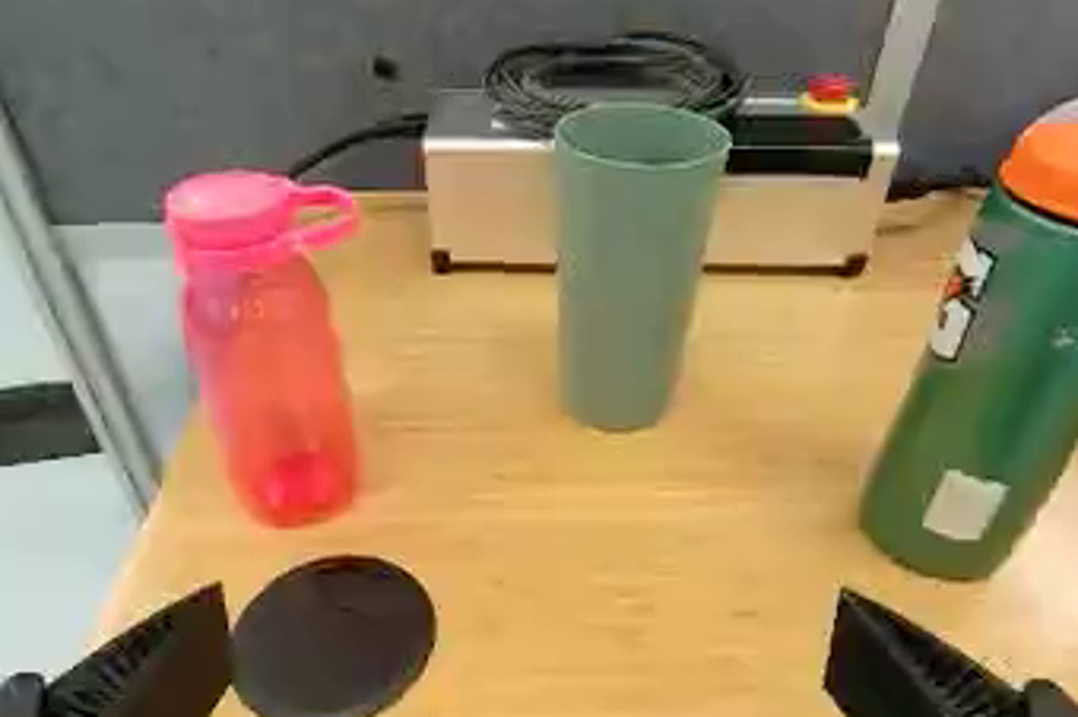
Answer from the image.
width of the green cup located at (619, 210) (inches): 3
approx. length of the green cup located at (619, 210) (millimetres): 177
